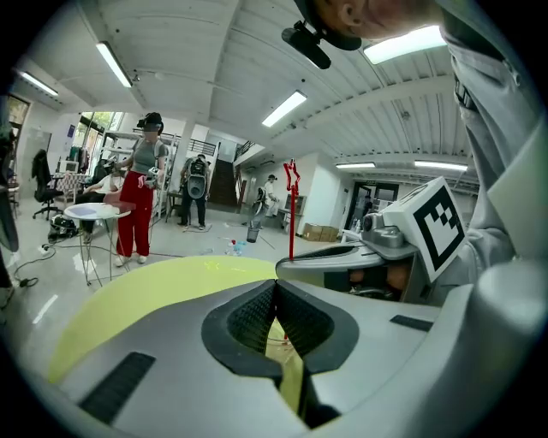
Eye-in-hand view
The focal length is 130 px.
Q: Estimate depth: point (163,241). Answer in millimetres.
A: 1703 millimetres
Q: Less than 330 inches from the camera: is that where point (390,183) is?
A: yes
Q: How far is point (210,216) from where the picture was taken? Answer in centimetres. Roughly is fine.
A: 370 centimetres
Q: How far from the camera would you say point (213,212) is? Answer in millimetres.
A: 3736 millimetres
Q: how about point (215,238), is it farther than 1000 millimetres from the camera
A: yes
